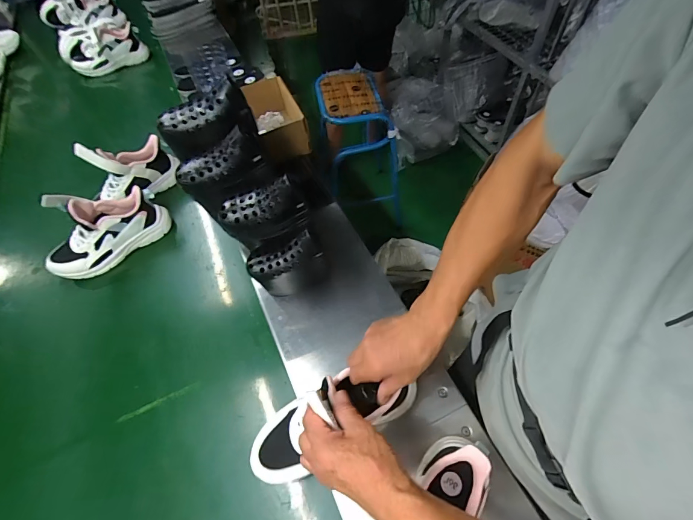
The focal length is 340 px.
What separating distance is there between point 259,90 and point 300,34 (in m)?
1.50

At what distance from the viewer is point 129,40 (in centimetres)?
114.3

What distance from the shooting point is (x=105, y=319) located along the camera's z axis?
0.68m

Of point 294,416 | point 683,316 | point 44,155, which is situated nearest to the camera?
point 683,316

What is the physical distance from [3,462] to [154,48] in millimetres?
1259

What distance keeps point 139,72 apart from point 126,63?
0.138ft

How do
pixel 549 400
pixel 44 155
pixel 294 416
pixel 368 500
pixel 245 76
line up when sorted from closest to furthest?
1. pixel 549 400
2. pixel 368 500
3. pixel 294 416
4. pixel 245 76
5. pixel 44 155

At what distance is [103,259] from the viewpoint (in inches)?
28.84

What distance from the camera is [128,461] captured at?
0.54 metres

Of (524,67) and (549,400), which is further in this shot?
(524,67)

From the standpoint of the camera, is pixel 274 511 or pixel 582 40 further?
pixel 582 40

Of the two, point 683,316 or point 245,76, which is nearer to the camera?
point 683,316

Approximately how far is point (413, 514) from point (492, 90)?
1646 millimetres

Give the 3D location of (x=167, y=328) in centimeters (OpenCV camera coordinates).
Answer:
(-35.1, 13.5, 67.4)

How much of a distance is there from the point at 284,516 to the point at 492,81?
1.67 metres

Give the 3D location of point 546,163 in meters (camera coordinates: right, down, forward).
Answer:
(0.197, -0.095, 0.337)

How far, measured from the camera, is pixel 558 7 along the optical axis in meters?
1.09

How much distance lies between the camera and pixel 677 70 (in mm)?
182

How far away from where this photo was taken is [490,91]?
4.914 feet

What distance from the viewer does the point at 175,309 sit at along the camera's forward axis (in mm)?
708

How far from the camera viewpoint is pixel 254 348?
24.78 inches

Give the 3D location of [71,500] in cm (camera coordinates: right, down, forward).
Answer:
(-40.7, 35.7, 50.7)

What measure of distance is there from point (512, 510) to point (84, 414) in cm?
71.4
